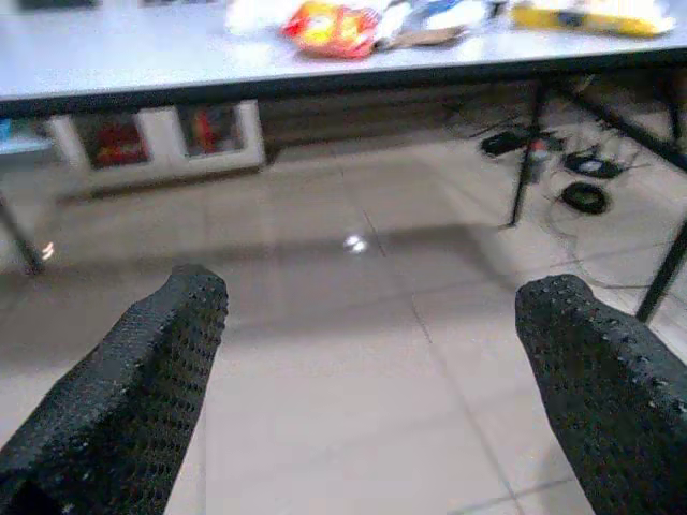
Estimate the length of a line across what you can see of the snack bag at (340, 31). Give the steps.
Actual span ≈ 10.4 cm
Opposite edges: (288, 22), (373, 37)
Apparent span = √((373 - 288)² + (37 - 22)²) = 86 px
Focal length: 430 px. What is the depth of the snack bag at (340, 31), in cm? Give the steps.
Distance from the camera = focal length · actual span / apparent span = 430 · 10.4 / 86 = 52.0 cm
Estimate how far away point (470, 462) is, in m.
0.83
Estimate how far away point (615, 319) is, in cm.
7.4
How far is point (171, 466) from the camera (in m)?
0.07
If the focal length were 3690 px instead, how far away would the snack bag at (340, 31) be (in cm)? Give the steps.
Distance from the camera = focal length · actual span / apparent span = 3690 · 10.4 / 86 = 446.2 cm
